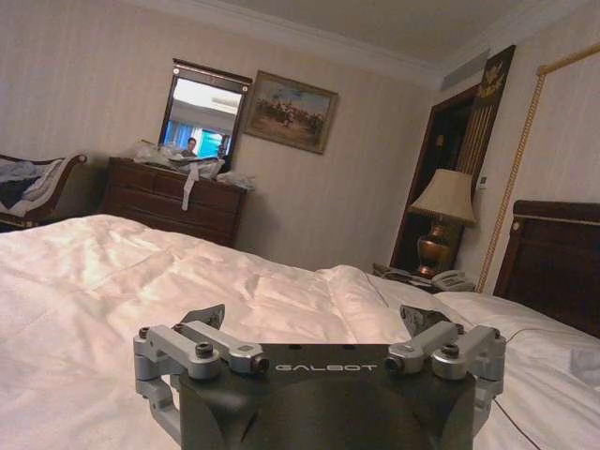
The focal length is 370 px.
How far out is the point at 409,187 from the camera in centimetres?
376.9

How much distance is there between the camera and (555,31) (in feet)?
7.02

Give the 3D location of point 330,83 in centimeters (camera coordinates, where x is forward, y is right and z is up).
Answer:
(362.8, 35.0, 142.3)

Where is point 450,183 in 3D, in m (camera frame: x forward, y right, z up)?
(2.369, 1.006, 0.286)

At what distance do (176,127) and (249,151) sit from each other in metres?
0.73

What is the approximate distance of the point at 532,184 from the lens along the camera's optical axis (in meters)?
2.02

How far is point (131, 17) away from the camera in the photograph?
3418mm

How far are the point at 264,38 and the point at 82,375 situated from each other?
363.1 cm

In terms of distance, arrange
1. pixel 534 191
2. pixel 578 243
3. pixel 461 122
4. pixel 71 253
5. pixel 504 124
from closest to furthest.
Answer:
pixel 71 253, pixel 578 243, pixel 534 191, pixel 504 124, pixel 461 122

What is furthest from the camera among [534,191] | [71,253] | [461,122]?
[461,122]

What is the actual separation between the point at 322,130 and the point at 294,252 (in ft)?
4.14

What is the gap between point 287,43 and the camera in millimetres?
3556

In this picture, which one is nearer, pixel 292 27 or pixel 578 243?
pixel 578 243

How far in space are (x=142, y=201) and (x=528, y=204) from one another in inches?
109.83

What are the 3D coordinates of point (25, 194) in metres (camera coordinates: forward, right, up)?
(2.845, -2.105, 0.257)

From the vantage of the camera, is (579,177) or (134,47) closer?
(579,177)

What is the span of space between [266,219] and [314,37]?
73.04 inches

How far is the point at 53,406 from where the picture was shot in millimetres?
453

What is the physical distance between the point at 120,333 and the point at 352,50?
11.928ft

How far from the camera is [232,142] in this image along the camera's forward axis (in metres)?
3.58

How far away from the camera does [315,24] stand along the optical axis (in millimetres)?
3449

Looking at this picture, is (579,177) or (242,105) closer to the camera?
(579,177)

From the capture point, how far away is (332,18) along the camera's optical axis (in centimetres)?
323.6
